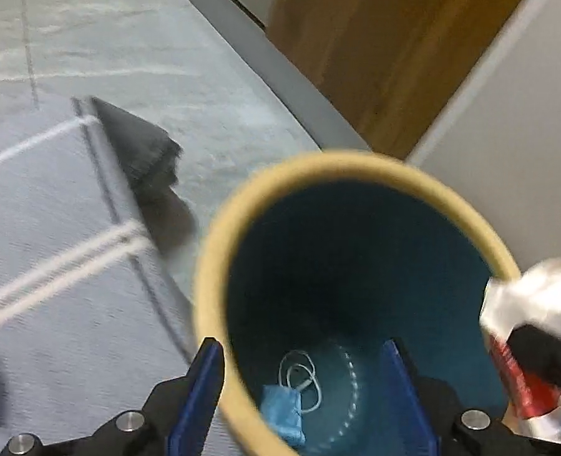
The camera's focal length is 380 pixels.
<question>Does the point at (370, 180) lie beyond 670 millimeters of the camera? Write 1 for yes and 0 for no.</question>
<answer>0</answer>
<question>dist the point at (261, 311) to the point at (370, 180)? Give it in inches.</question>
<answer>~8.0 inches</answer>
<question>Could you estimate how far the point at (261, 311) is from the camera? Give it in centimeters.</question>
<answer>42.2 centimeters, roughly.</answer>
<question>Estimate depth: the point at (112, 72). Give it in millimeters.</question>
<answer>Depth: 663 millimeters.</answer>
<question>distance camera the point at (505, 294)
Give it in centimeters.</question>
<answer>I'd say 13.7 centimeters.</answer>
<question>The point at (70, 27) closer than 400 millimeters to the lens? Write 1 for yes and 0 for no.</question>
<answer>0</answer>
